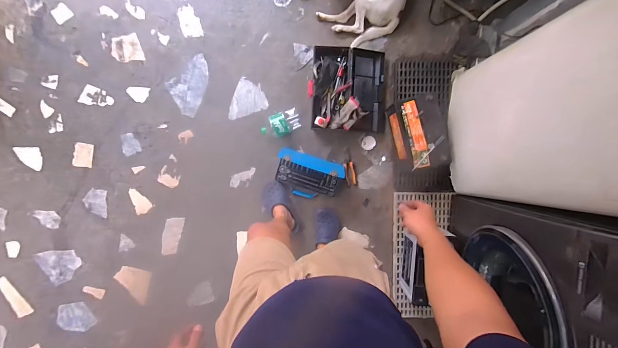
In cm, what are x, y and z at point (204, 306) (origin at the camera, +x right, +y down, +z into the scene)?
(-49.7, 63.1, 137.1)

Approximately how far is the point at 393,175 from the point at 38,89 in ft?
5.860

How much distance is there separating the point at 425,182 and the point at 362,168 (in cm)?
29.5

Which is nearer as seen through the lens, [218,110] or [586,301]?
[586,301]

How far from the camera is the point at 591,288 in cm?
63.9

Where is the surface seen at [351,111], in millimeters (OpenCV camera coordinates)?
(187, -274, 1263)

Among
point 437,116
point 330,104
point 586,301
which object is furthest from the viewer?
point 330,104

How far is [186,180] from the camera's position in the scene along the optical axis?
4.719ft

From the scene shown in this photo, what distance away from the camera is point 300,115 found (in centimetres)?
137.1

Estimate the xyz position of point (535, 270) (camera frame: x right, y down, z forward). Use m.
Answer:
(0.588, 0.249, 0.746)

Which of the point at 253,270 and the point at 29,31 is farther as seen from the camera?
the point at 29,31

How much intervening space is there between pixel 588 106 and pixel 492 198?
479 mm

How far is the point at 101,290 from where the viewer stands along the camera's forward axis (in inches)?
57.15

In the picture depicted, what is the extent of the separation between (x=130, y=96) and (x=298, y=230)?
1.040m

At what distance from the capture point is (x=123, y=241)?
1.449 metres

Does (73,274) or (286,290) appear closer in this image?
(286,290)

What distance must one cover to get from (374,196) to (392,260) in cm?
31.9

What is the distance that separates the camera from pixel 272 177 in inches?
54.45

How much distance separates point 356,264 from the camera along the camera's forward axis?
672 mm

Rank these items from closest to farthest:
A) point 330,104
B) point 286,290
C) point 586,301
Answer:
point 286,290 < point 586,301 < point 330,104

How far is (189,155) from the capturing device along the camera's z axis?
142.3 centimetres

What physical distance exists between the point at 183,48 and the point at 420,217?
1342mm

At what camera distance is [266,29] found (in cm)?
138.7
